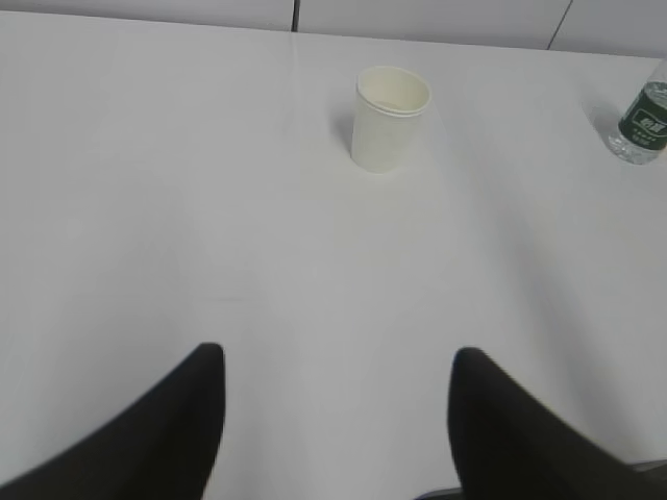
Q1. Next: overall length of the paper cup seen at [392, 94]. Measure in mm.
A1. 99

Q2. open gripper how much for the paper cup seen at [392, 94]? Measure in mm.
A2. 57

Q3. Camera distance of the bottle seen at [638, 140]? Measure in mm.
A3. 550

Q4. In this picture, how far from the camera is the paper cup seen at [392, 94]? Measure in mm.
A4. 509

